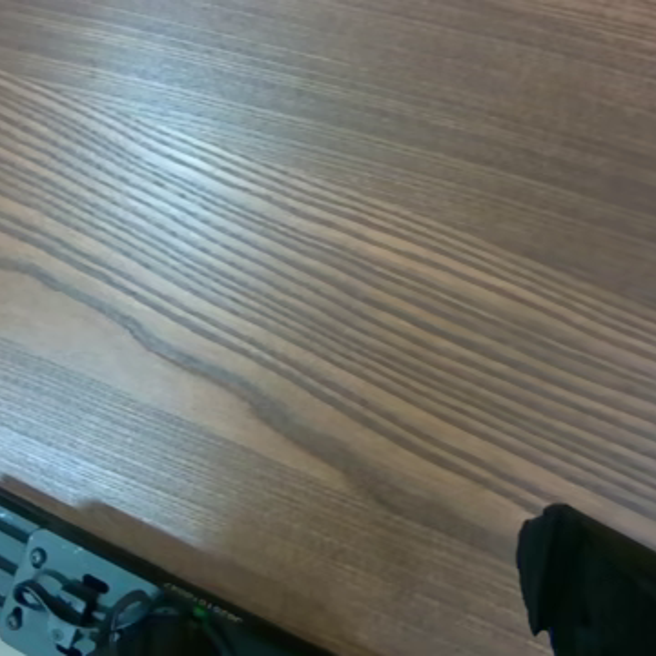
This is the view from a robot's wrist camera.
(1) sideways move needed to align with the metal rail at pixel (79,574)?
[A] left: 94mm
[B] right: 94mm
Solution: [A] left: 94mm
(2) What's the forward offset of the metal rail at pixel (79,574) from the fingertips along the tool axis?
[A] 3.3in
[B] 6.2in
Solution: [B] 6.2in
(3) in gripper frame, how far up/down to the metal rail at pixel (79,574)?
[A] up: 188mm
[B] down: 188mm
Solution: [B] down: 188mm
